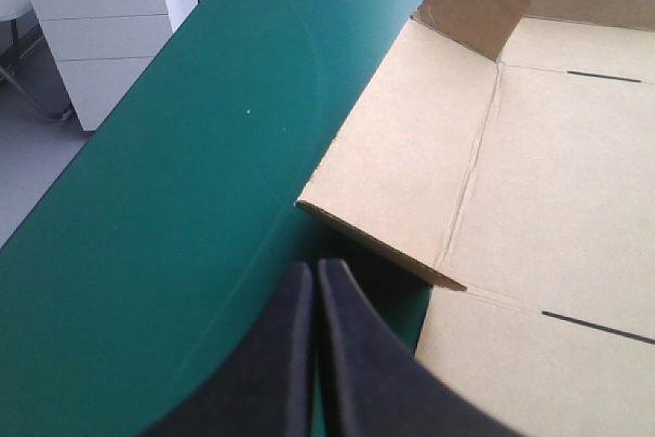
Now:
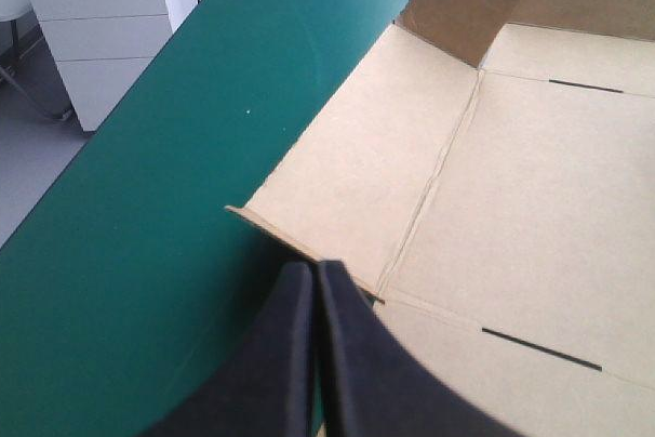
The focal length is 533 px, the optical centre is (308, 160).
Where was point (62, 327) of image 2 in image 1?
[62, 327]
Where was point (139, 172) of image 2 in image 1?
[140, 172]
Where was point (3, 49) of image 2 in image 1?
[3, 49]
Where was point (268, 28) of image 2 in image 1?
[269, 28]
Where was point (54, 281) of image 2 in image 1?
[55, 281]
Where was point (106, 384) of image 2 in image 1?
[107, 384]
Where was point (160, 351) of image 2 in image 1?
[161, 351]
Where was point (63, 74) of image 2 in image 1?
[63, 73]
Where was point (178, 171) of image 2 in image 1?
[179, 171]
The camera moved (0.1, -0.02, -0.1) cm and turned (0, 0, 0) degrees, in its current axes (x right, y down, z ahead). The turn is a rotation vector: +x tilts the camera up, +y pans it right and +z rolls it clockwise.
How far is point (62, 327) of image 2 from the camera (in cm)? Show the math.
Match in image 1: (62, 327)
Lens distortion: small
Without the rotation = (62, 327) rotated by (0, 0, 0) degrees = (62, 327)
Disparity in x = 62 - 62 = 0 px, too small to triangulate
Depth by eye ≈ 32.6 cm
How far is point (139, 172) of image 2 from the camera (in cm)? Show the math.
Match in image 1: (140, 172)
Lens distortion: small
Without the rotation = (140, 172) rotated by (0, 0, 0) degrees = (140, 172)
Disparity in x = 140 - 139 = 1 px, too small to triangulate
Depth by eye ≈ 43.6 cm
